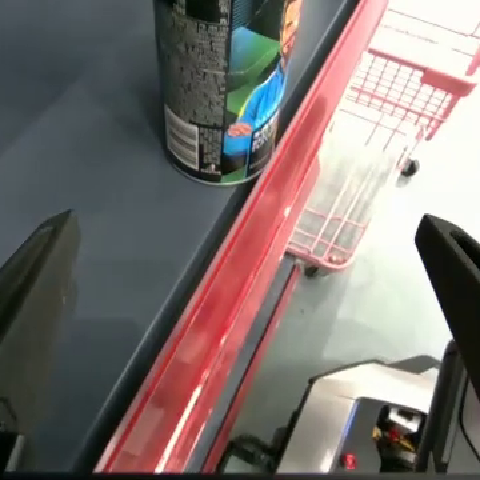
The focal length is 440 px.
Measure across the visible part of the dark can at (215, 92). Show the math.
True span ≈ 6.1 cm
Edge pixels: (163, 92), (283, 92)
Span in the image = 283 − 163 = 120 px
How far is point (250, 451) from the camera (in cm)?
99.0
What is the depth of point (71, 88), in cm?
29.4
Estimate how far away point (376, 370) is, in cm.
93.5
